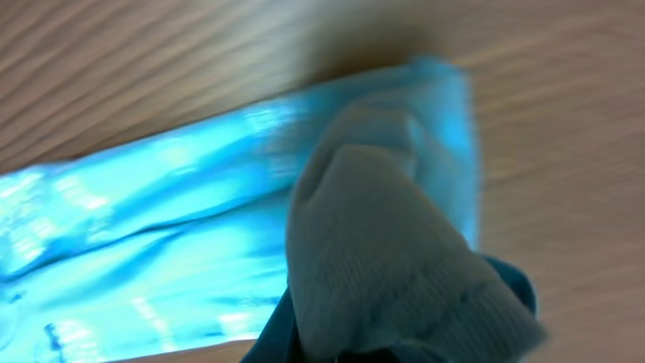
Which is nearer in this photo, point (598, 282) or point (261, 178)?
point (261, 178)

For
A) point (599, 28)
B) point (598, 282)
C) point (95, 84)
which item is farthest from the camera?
point (598, 282)

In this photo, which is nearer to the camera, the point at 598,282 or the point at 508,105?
the point at 508,105

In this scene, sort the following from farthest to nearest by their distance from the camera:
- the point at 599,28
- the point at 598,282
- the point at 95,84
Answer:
1. the point at 598,282
2. the point at 95,84
3. the point at 599,28

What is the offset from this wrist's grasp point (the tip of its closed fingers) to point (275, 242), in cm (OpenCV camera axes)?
(-2.8, 0.5, 11.4)

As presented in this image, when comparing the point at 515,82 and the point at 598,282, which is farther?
the point at 598,282

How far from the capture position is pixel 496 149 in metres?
0.179

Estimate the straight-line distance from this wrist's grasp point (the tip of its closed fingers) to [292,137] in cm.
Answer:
10.5

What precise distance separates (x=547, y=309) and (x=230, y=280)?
0.222 m

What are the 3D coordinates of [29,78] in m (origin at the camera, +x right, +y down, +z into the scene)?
(-0.155, -0.054, 0.173)

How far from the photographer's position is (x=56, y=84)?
0.571 feet

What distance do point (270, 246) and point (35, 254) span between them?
0.527 ft

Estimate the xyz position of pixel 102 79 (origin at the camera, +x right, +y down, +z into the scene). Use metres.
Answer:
(-0.115, -0.054, 0.172)

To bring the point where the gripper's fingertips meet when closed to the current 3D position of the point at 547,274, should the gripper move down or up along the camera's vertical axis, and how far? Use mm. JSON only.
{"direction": "down", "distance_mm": 28}

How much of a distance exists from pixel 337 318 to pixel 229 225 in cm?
14.8

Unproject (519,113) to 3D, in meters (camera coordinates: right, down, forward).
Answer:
(0.105, -0.035, 0.171)

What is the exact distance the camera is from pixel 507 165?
183mm

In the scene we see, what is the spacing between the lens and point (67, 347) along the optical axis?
25.8 centimetres

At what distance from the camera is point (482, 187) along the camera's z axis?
189 millimetres

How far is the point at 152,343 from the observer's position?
251 mm

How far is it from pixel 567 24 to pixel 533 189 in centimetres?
8.7

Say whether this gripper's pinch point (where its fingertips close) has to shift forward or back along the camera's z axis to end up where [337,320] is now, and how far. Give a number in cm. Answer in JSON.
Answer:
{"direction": "back", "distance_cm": 2.5}

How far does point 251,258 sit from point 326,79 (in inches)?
4.87

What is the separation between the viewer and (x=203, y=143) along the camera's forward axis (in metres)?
0.185

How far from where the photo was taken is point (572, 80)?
0.534ft

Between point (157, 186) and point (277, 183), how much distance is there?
0.072m

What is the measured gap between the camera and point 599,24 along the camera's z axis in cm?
15.2
